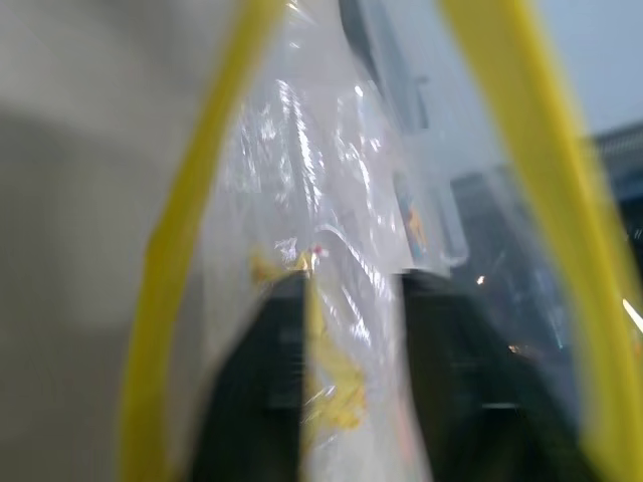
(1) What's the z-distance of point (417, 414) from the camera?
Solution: The camera sees point (417, 414) at a depth of 7.5 cm.
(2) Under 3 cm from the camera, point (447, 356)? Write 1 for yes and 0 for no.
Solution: 0
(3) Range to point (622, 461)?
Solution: The depth of point (622, 461) is 7.1 cm.
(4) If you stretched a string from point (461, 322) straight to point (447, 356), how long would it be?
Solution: The real-world distance between point (461, 322) and point (447, 356) is approximately 0.8 cm.
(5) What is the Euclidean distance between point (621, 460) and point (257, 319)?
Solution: The distance of point (621, 460) from point (257, 319) is about 7.2 cm.
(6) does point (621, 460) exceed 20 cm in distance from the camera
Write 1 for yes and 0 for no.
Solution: 0
